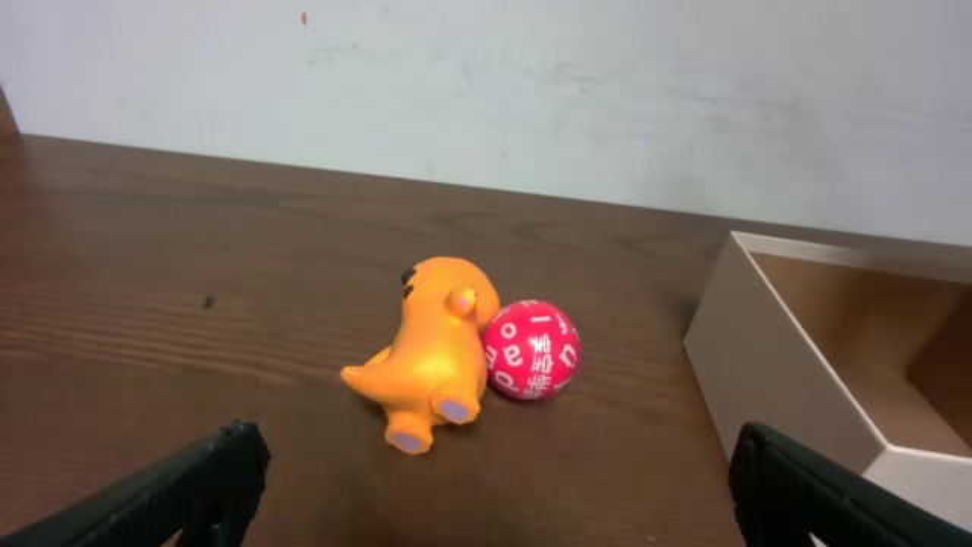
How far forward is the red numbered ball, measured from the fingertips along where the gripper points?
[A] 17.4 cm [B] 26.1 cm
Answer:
[A]
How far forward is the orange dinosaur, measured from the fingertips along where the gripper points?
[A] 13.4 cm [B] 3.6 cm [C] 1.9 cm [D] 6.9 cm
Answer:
[A]
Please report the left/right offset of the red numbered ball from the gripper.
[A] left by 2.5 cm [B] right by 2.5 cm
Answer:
[B]
